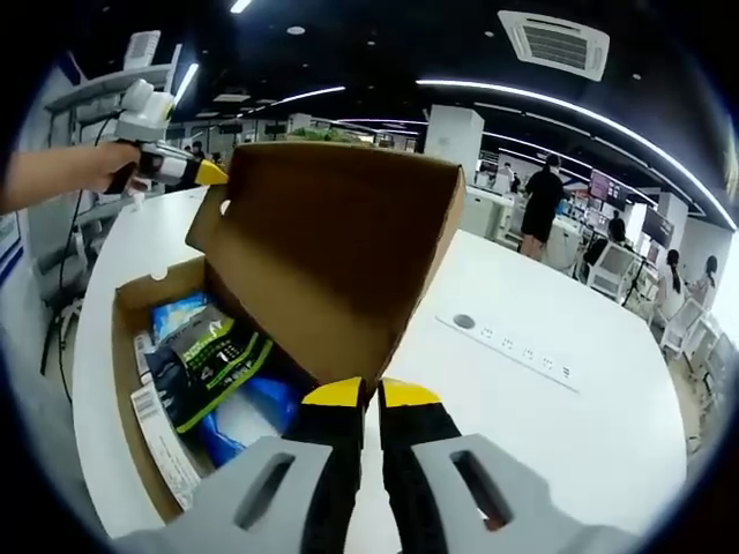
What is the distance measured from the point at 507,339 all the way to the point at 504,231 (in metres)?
2.81

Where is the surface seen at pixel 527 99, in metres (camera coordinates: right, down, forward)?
(2.855, -3.153, 2.879)

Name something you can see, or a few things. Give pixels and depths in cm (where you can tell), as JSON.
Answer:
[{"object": "brown cardboard shoe box", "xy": [127, 404]}, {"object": "raised brown cardboard lid", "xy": [329, 260], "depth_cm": 18.4}, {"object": "open shoe box", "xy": [139, 312]}]

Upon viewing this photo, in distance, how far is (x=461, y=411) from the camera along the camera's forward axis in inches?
9.18

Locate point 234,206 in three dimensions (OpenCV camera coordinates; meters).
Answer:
(-0.174, -0.086, 0.271)

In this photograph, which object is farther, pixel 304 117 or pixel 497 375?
pixel 304 117

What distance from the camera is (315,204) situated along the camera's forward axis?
0.20m

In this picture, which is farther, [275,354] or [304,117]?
[304,117]

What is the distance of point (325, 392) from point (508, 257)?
2.628 ft

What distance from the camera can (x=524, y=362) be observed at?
305mm

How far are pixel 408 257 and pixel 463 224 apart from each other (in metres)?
3.06

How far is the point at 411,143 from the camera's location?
5.50m

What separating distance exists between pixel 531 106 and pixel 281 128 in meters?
6.13

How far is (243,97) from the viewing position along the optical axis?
4.28m

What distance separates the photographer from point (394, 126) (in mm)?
5468

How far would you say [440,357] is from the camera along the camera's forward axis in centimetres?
31.2

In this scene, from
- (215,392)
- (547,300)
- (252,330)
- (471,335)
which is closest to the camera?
(215,392)

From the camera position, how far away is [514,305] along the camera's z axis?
1.494ft
